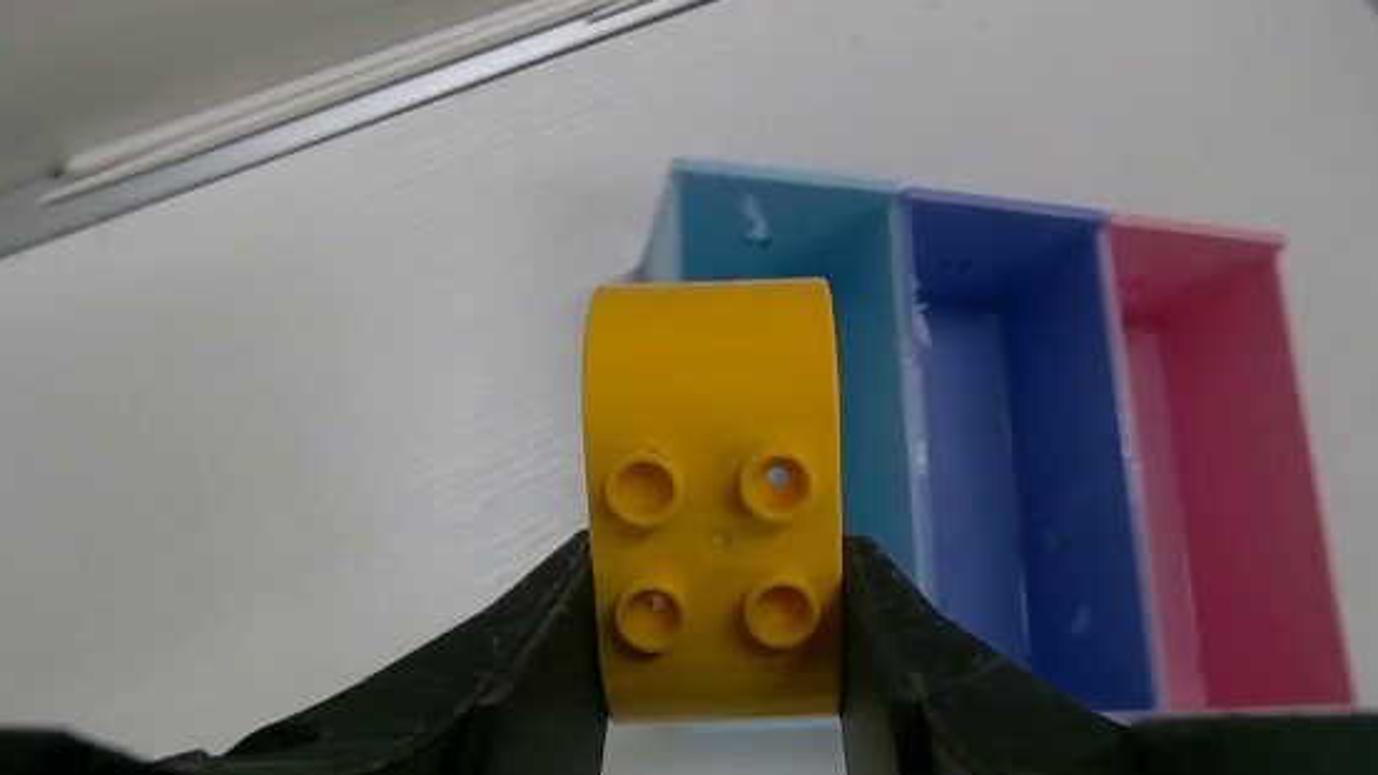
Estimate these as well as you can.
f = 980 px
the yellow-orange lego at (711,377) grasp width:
1.2 inches
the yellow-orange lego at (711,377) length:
2.2 inches
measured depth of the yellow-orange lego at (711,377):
4.8 inches
